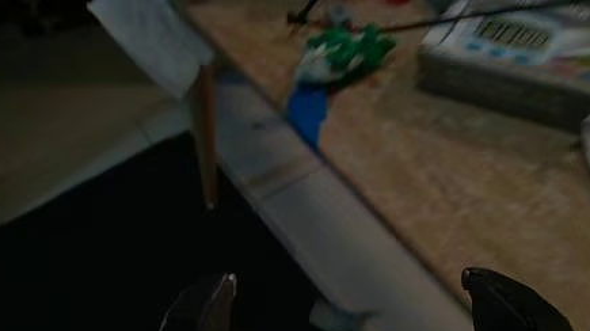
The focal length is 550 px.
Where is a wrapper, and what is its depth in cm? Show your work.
Location: (335, 54)
Opposite edges: (303, 54), (387, 54)
Apparent size = 387 - 303 = 84 px
Physical size ≈ 4.0 cm
Depth = focal length × physical size / apparent size = 550 × 4.0 / 84 = 26.2 cm
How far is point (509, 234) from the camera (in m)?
0.19
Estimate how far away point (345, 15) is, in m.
0.29
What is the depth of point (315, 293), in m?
0.97
